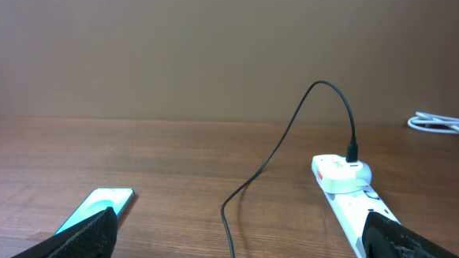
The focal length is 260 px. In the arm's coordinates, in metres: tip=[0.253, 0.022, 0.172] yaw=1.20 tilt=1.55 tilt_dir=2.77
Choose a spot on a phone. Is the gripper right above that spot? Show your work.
Phone: at (113, 197)
Spot straight below the gripper: below the picture
Gap right in the picture ≈ -0.197 m
Gap up in the picture ≈ 0.231 m
Picture right, in the arm's axes = (cos(yaw), sin(yaw)) = (cos(1.20), sin(1.20)) = (0.362, 0.932)
Picture up, in the arm's axes = (-sin(yaw), cos(yaw)) = (-0.932, 0.362)
Move = gap right × picture right + gap up × picture up = -0.197 × (0.362, 0.932) + 0.231 × (-0.932, 0.362) = (-0.287, -0.100) m
Target = tip + move = (0.253, 0.022) + (-0.287, -0.100) = (-0.034, -0.078) m
Length of the move = √((-0.287)² + (-0.100)²) = 0.304 m
Lined up (within 0.02 m)? 0.304 ≥ 0.02, so no
